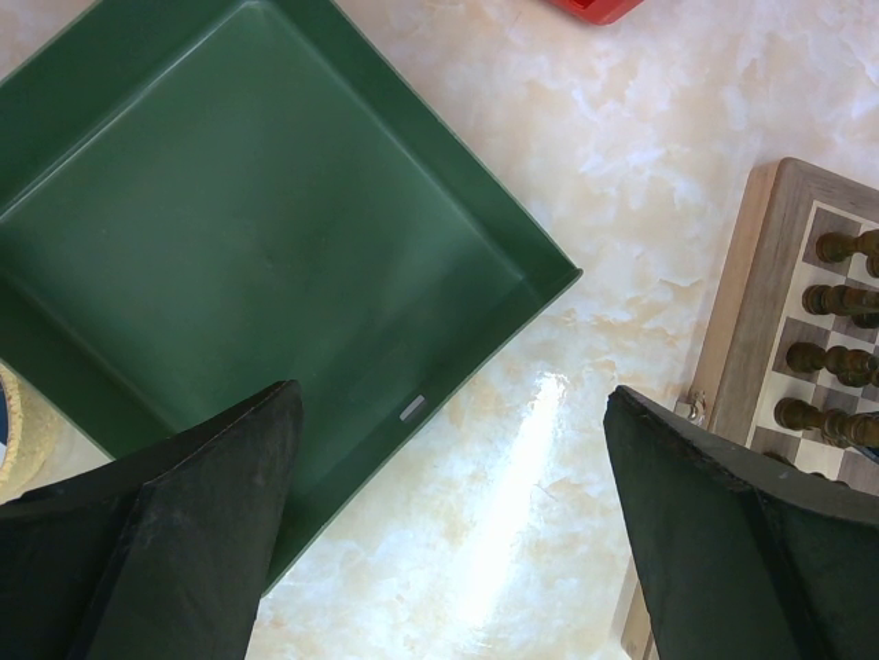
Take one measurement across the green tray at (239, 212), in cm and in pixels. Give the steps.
Physical size ≈ 19.9 cm
Edge pixels: (39, 54), (414, 429)
Size in the image = √((414 − 39)² + (429 − 54)²) = 530 px
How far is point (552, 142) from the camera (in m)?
0.285
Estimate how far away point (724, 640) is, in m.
0.083
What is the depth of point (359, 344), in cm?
27.0
